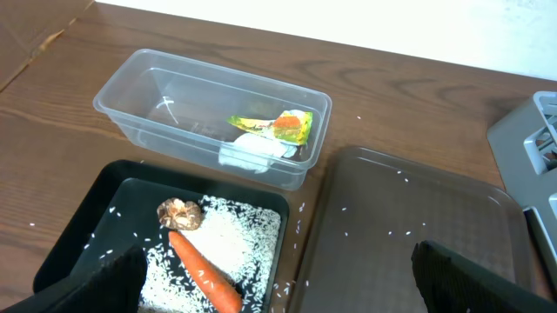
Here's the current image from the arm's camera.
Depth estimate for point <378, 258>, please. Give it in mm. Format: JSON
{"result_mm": 388}

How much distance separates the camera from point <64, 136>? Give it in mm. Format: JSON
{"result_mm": 468}

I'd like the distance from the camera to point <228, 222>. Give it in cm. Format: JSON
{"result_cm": 40.3}

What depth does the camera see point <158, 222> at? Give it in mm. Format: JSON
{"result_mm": 397}

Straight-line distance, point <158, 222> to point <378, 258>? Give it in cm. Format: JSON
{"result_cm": 31.0}

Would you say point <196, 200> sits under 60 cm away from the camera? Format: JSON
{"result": true}

